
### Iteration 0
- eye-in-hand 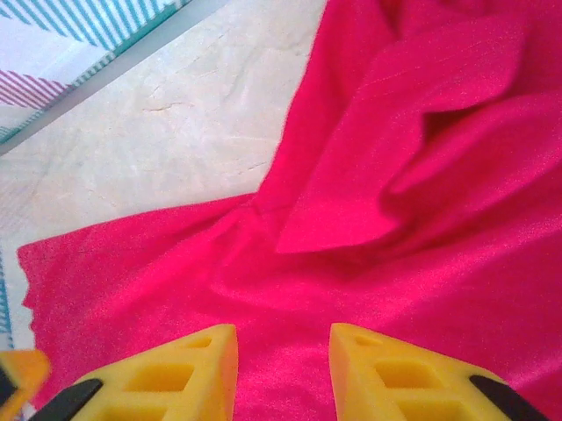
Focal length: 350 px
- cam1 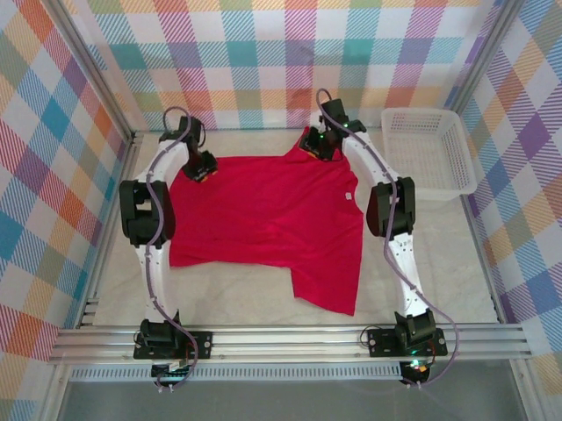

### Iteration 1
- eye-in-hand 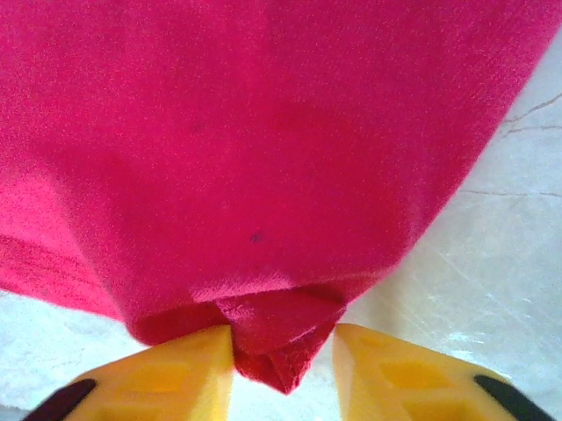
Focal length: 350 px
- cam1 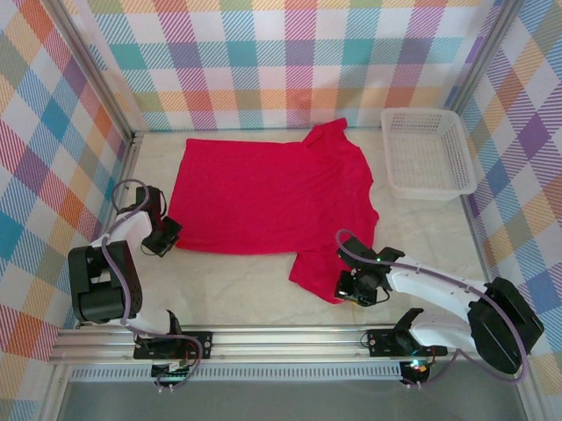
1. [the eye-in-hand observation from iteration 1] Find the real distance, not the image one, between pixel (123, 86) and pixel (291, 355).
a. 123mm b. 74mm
b
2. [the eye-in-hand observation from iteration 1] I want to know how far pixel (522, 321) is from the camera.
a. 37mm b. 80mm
b
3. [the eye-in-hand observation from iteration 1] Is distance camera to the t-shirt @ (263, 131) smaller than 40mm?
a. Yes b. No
b
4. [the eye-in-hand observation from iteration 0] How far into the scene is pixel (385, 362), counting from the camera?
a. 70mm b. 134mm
a
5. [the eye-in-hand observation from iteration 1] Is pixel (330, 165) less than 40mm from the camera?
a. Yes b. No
b
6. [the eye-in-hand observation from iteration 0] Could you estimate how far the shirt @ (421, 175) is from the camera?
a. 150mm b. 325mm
a
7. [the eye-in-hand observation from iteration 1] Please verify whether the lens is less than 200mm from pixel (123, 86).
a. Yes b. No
a
